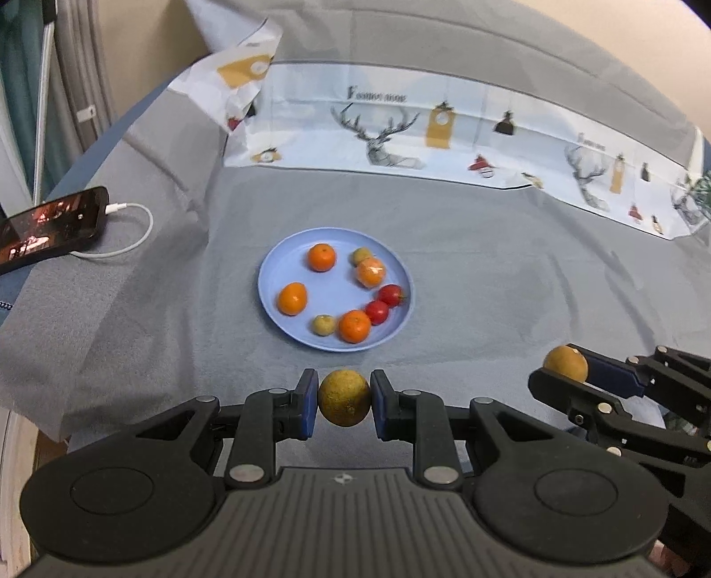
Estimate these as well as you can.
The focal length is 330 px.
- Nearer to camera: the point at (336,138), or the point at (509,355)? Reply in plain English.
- Closer: the point at (509,355)
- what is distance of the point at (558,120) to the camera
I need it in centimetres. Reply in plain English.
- It's 59.2 centimetres away.
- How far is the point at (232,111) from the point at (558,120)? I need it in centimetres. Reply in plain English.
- Just about 73.0 centimetres.
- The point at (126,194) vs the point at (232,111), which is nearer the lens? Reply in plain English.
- The point at (126,194) is nearer the lens.
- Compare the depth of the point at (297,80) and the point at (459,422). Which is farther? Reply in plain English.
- The point at (297,80) is further away.
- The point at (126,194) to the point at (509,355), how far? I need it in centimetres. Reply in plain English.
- 48.3 centimetres or so.
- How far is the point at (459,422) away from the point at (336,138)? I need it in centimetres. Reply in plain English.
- I'd say 65.7 centimetres.
